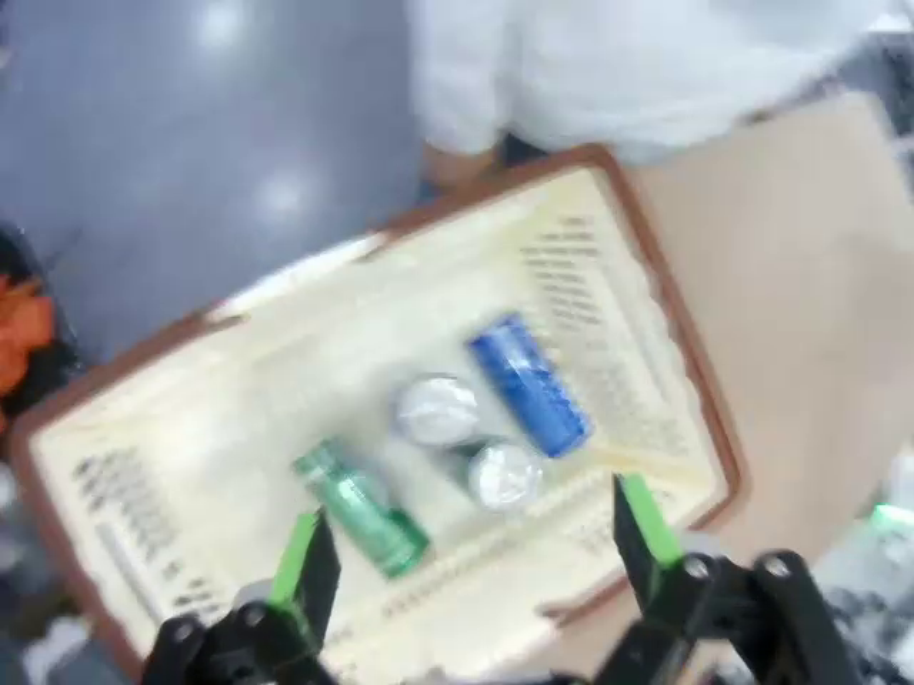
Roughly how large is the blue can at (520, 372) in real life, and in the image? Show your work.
Physical span: about 12.5 cm
Edges: (490, 325), (570, 448)
Span in pixels = sqrt((570 - 490)^2 + (448 - 325)^2) = 147 px
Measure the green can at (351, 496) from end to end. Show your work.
Physical span: about 12.1 cm
Edges: (310, 452), (415, 565)
Span in pixels = sqrt((415 - 310)^2 + (565 - 452)^2) = 154 px
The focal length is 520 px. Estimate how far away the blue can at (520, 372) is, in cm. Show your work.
Depth = focal length * physical span / span in pixels = 520 * 12.5 / 147 = 44.2 cm
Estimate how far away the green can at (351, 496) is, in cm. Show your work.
Depth = focal length * physical span / span in pixels = 520 * 12.1 / 154 = 40.9 cm
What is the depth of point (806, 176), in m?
0.641
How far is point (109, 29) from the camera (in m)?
1.063
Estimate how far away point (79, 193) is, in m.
1.041
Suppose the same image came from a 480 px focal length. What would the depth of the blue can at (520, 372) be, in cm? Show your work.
Depth = focal length * physical span / span in pixels = 480 * 12.5 / 147 = 40.8 cm
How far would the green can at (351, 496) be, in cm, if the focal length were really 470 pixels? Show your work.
Depth = focal length * physical span / span in pixels = 470 * 12.1 / 154 = 36.9 cm
